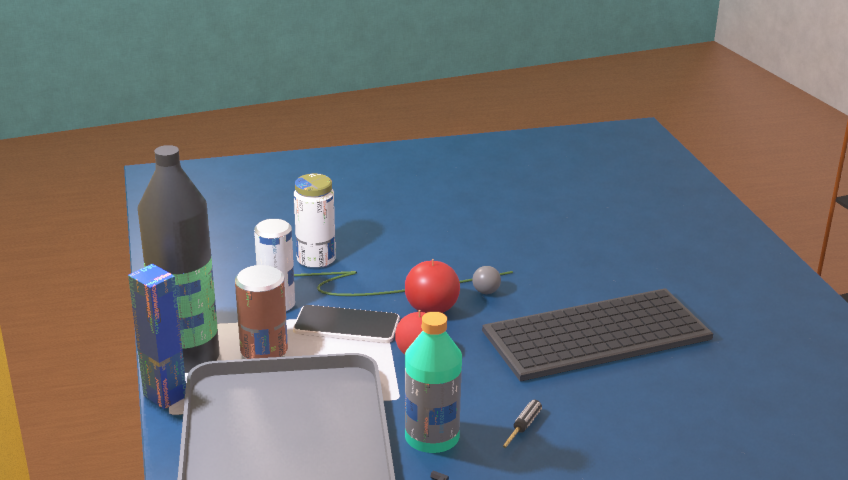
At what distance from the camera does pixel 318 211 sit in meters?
1.801

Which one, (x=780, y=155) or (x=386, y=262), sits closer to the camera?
(x=386, y=262)

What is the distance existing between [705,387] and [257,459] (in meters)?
0.603

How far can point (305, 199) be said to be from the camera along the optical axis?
1.794 m

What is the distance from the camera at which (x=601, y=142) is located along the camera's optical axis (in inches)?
89.92

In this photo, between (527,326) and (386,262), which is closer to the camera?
(527,326)

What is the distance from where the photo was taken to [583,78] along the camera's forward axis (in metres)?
4.491

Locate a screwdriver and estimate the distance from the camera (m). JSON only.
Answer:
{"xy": [525, 419], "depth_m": 1.502}

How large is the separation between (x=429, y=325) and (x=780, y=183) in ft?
8.507

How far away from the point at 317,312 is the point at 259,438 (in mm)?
288

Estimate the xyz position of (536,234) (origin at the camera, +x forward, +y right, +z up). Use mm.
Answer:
(1960, 186, 9)

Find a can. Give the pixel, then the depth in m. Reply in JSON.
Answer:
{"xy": [261, 312], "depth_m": 1.586}

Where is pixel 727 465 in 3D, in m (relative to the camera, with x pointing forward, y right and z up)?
(1.454, 0.371, -0.276)

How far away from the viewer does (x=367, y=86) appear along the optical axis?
437.1 centimetres

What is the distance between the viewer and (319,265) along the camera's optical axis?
1.847 m

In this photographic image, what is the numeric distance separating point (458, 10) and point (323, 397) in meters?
3.011

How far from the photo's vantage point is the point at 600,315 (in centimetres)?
171.5

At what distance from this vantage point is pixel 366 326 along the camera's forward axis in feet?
5.571

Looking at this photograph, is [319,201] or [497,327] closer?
[497,327]
